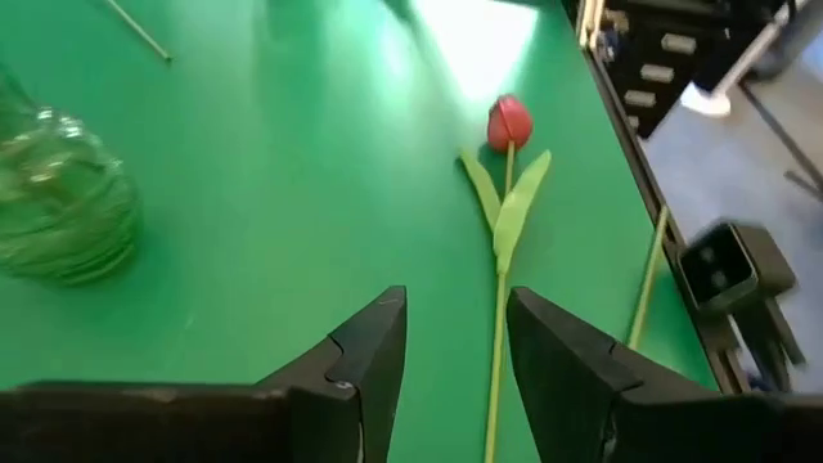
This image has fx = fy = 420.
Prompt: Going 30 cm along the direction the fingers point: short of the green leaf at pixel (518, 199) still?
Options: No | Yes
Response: No

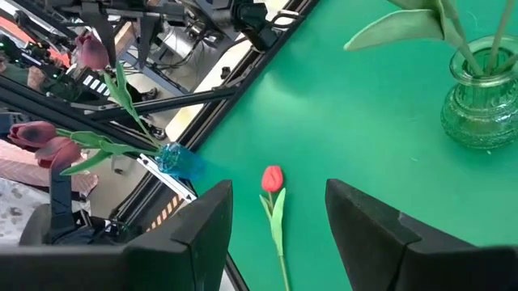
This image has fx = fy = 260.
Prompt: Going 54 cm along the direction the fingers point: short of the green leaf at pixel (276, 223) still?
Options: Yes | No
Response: No

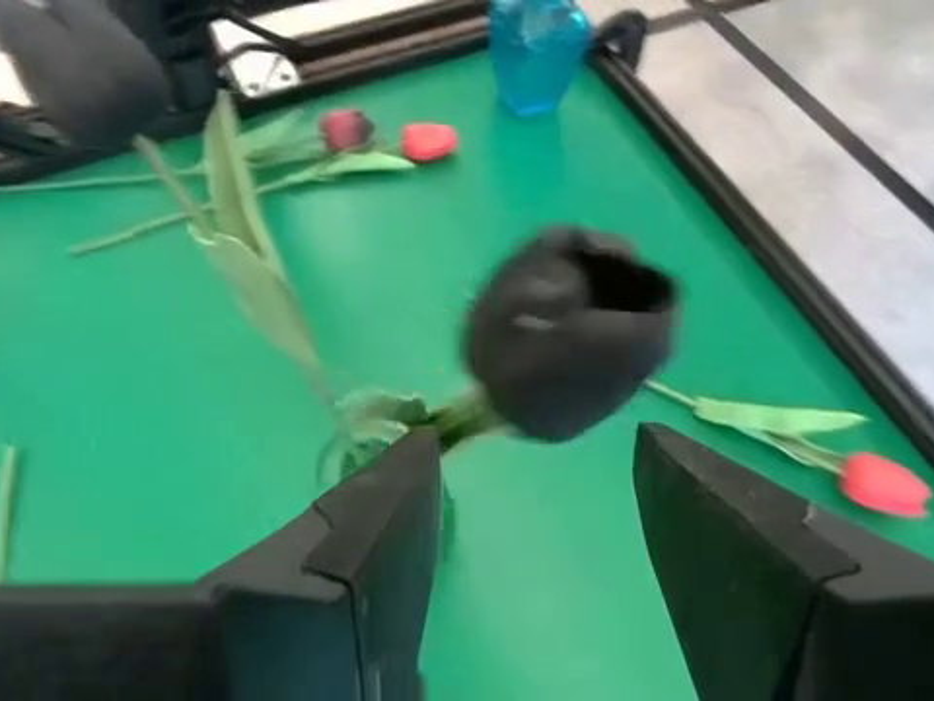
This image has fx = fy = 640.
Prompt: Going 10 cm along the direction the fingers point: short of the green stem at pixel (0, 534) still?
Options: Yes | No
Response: Yes

